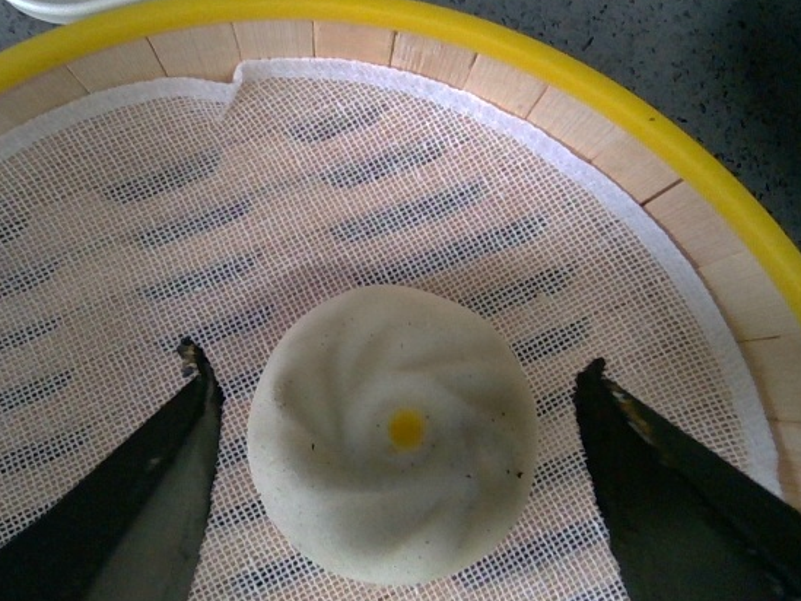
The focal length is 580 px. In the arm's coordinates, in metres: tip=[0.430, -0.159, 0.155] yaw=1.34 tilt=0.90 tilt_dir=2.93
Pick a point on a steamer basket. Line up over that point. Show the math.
Steamer basket: pixel (197, 35)
Going straight down, the gripper lands at: (391, 390)
Offset right in the image ≈ -0.039 m
Offset up in the image ≈ 0.072 m
Image right, in the arm's axes = (cos(yaw), sin(yaw)) = (cos(1.34), sin(1.34)) = (0.229, 0.973)
Image up, in the arm's axes = (-sin(yaw), cos(yaw)) = (-0.973, 0.229)
Move = offset right × image right + offset up × image up = -0.039 × (0.229, 0.973) + 0.072 × (-0.973, 0.229) = (-0.079, -0.021) m
New position = tip + move = (0.430, -0.159) + (-0.079, -0.021) = (0.351, -0.180) m
Length of the move = √((-0.079)² + (-0.021)²) = 0.082 m
Lined up already (within 0.02 m)? 0.082 ≥ 0.02, so no
